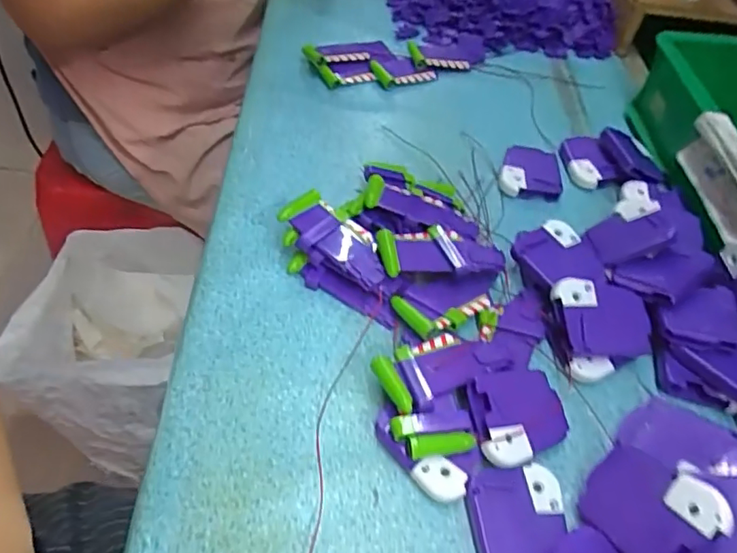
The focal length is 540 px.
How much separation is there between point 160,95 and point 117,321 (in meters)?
0.324

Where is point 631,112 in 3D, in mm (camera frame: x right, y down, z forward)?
(269, -167, 560)

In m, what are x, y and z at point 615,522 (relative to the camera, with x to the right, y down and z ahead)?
(0.128, 0.128, 0.284)

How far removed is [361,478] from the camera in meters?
0.307

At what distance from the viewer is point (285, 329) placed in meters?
0.363

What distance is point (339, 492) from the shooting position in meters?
0.302

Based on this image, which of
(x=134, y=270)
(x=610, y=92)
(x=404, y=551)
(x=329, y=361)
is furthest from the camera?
(x=134, y=270)

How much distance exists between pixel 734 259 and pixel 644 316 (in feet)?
0.267

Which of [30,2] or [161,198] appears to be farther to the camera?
[161,198]

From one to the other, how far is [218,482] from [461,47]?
0.502 m

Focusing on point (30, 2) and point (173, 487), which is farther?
point (30, 2)

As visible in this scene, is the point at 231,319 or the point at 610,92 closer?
the point at 231,319

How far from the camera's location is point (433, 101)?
540 mm

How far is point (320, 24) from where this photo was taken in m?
0.611

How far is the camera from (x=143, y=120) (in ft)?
2.200

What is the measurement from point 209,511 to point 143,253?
24.66 inches

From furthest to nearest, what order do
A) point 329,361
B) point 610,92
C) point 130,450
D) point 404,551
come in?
point 130,450
point 610,92
point 329,361
point 404,551

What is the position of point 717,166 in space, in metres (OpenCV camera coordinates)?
(0.266, -0.084, 0.419)

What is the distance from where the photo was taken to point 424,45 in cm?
59.9

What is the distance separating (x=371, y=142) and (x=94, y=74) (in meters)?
0.380

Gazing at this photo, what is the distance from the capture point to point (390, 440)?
0.314m

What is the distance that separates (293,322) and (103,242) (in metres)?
0.576

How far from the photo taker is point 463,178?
0.470 meters
